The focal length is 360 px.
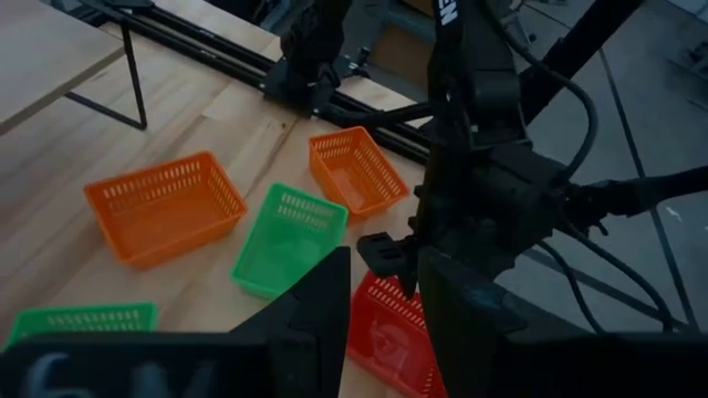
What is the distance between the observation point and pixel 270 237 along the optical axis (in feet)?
1.683

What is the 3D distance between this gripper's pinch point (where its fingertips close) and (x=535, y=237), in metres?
0.248

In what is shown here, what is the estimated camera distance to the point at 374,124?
66.7cm

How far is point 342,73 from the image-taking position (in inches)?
29.65

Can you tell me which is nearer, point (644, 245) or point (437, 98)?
point (437, 98)

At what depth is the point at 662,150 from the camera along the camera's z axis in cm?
319.9

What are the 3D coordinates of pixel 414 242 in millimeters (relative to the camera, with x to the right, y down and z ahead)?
(64, 45, 396)

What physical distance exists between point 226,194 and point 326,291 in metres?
0.446

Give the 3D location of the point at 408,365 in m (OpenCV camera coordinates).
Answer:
(0.069, 0.216, 0.472)

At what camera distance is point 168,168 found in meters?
0.468

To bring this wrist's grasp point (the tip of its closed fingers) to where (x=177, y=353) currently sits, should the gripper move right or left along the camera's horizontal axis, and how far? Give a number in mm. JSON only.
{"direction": "left", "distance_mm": 27}

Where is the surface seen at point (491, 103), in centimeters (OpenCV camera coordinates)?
(11.7, -8.6, 30.9)

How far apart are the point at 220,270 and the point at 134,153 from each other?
225 millimetres

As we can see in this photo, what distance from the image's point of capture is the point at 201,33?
69.6 centimetres

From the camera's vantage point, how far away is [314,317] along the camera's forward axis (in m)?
0.063

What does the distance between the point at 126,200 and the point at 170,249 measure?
4.04 inches

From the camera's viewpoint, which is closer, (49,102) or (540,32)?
(49,102)

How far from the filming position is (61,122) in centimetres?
50.8

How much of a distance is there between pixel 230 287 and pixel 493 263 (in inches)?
12.45

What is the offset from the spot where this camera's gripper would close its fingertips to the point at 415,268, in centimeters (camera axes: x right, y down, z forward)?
(5.3, 5.2, 27.7)

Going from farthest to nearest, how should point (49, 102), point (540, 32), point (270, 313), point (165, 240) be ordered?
point (540, 32) → point (165, 240) → point (49, 102) → point (270, 313)

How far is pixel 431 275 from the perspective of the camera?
0.091 m

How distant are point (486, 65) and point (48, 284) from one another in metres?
0.506

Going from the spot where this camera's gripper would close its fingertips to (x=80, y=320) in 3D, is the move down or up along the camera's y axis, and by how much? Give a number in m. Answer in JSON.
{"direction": "down", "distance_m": 0.097}

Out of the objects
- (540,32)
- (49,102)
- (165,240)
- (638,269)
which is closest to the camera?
(49,102)

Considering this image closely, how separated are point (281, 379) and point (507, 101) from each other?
1.078 ft

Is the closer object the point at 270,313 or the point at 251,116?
the point at 270,313
